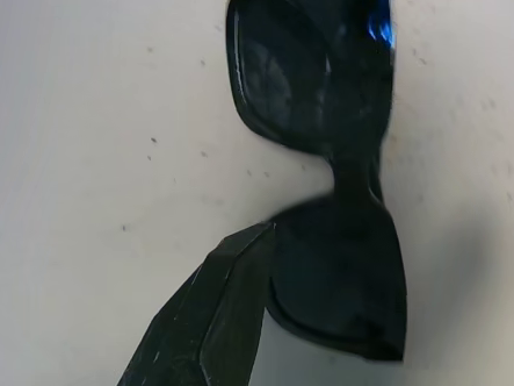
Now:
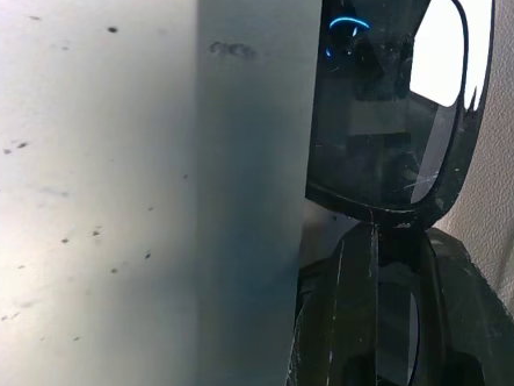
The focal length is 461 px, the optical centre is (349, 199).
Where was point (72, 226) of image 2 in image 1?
[508, 166]
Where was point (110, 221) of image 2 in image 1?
out of view
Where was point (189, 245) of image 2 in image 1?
out of view
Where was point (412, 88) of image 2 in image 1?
out of view
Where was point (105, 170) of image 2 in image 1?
out of view
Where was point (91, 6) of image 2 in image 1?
out of view
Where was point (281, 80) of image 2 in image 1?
out of view
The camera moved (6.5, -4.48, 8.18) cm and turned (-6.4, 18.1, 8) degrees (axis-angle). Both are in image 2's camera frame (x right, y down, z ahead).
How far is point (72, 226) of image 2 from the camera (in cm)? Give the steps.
In image 1: (508, 166)
Lens distortion: small
Corrected for the turn = (508, 166) rotated by (6.4, -18.1, -8) degrees = (349, 105)
Parallax in x = 349 - 72 = 277 px
Pixels from centre = 349 - 349 = 0 px
Depth = (focal length * move right - pixels from centre * move ahead) / parallax = (461 * 6.5 - 0 * 8.18) / 277 = (2996.5 - 0) / 277 = 2996.5 / 277 = 10.8 cm
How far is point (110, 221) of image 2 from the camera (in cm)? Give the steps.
In image 1: out of view, so can't triangulate
Estimated depth ~ 11.0 cm
